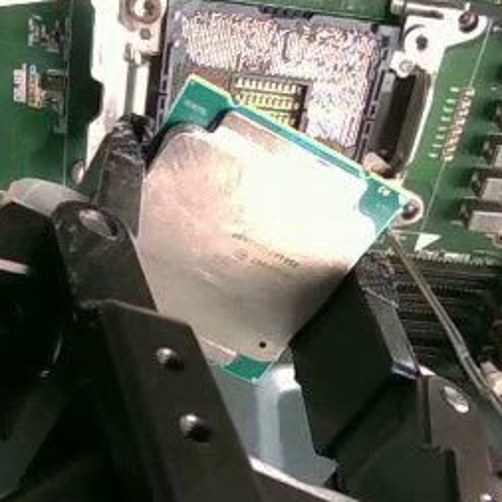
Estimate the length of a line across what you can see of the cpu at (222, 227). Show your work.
Real size ≈ 4.0 cm
Endpoints: (144, 183), (332, 289)
Size in the image = √((332 - 144)² + (289 - 183)²) = 216 px
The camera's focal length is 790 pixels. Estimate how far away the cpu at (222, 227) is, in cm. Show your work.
Distance from the camera = focal length · real size / size in the image = 790 · 4.0 / 216 = 14.6 cm
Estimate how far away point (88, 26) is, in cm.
20.2
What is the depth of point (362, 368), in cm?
13.0
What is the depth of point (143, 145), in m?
0.143
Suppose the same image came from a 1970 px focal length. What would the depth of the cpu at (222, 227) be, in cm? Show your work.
Distance from the camera = focal length · real size / size in the image = 1970 · 4.0 / 216 = 36.5 cm
